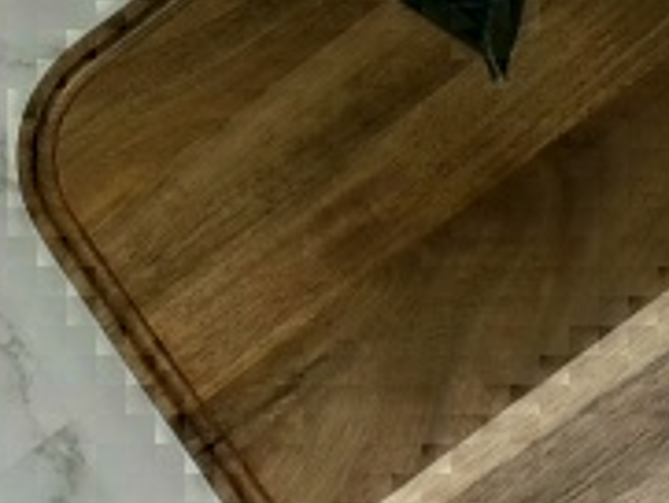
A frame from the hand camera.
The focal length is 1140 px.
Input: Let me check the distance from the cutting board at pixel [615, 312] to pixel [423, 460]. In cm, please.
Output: Looks like 9.2 centimetres.
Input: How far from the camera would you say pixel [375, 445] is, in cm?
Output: It's about 43.6 centimetres away.
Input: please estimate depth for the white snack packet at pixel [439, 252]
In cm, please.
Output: I can't spot any white snack packet.
